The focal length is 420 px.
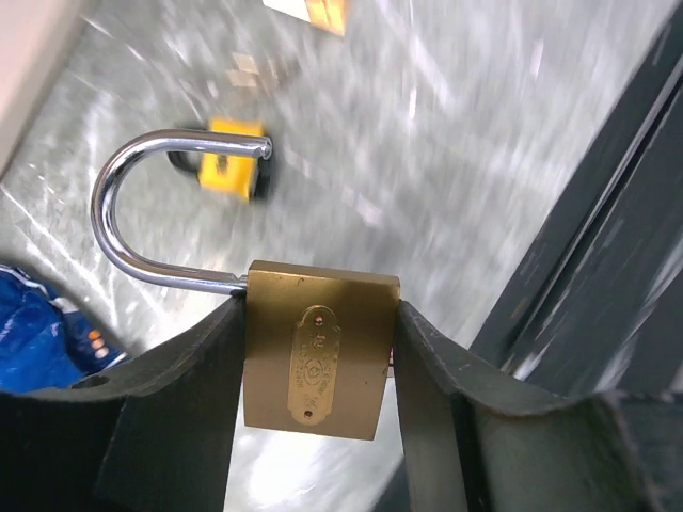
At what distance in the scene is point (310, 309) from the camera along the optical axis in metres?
0.14

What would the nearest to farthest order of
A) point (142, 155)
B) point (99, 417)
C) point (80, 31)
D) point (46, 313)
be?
point (99, 417) → point (142, 155) → point (46, 313) → point (80, 31)

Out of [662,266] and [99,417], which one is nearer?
[99,417]

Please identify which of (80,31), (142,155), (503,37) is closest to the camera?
(142,155)

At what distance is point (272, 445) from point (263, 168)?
0.624 ft

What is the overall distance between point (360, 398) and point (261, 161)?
174 millimetres

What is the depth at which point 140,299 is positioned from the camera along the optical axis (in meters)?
0.28

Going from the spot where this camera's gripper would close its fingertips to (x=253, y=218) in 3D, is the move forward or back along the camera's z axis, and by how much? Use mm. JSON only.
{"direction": "forward", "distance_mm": 141}

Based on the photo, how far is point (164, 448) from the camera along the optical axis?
3.00 inches

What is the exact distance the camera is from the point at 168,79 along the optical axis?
11.21 inches

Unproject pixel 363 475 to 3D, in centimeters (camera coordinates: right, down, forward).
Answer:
(1.7, 15.5, 29.8)

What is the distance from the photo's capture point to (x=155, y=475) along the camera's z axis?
73mm

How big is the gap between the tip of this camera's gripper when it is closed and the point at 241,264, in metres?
0.15

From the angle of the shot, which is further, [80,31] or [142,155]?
[80,31]

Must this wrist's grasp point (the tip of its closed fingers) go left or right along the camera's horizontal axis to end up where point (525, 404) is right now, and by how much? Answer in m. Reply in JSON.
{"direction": "right", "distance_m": 0.033}

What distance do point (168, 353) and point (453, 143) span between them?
0.27 m

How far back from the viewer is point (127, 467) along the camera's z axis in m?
0.06

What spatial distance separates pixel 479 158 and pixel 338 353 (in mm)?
228

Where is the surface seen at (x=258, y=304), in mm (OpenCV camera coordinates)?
(-27, 15, 137)

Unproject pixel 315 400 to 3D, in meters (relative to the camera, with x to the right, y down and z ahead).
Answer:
(-0.009, 0.051, 0.151)

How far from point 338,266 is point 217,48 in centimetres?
17.5

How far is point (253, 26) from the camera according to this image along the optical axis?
0.962 feet

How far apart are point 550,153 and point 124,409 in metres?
0.34

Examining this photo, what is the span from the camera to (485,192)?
314 millimetres

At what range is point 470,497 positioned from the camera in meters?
0.07

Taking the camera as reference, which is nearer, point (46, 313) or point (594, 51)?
point (46, 313)

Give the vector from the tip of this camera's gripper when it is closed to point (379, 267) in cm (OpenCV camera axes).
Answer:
(3.4, -1.2, 15.2)
